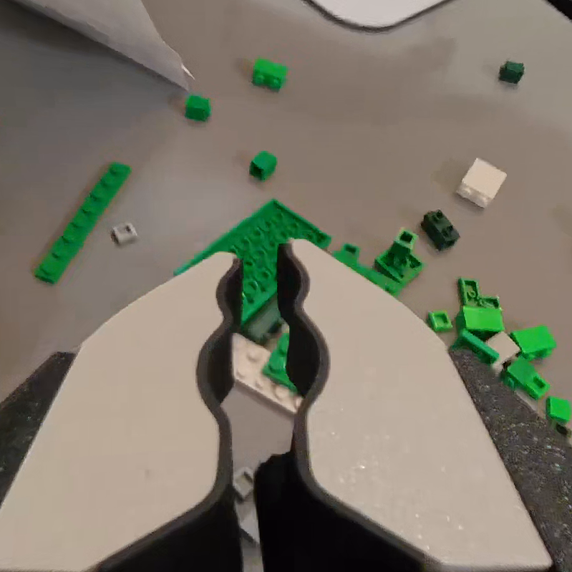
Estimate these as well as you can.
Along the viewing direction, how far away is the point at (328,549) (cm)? About 7.1 centimeters.
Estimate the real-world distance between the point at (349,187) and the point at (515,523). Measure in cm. About 21.4 centimeters.
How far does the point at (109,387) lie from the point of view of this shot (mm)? About 87 millimeters.
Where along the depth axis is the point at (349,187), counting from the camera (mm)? About 270 millimeters.
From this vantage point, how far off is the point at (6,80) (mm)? About 272 millimeters.
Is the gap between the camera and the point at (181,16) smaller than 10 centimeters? No.
